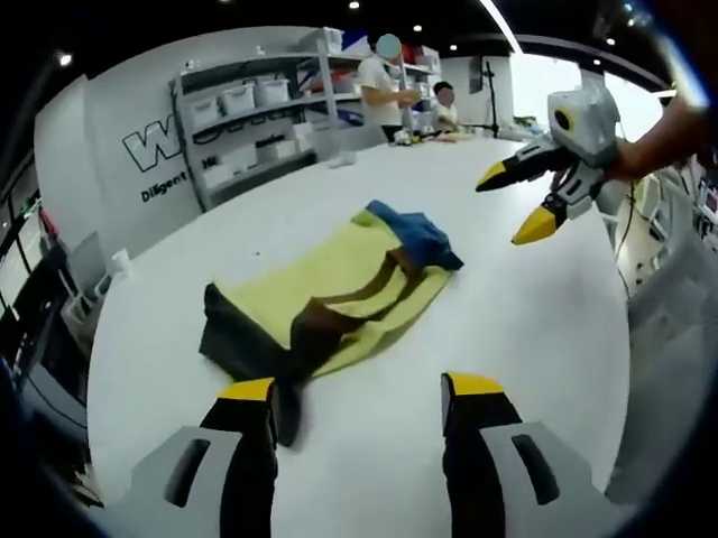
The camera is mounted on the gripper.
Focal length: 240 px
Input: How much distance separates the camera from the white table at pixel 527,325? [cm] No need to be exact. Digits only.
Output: 20
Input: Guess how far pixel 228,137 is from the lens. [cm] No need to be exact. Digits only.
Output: 196
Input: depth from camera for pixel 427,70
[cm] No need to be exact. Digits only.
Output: 314
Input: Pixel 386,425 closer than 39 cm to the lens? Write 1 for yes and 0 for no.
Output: 1
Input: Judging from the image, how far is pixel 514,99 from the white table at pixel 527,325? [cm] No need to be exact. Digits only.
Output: 574
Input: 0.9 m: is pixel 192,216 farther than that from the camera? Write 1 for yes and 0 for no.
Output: 1
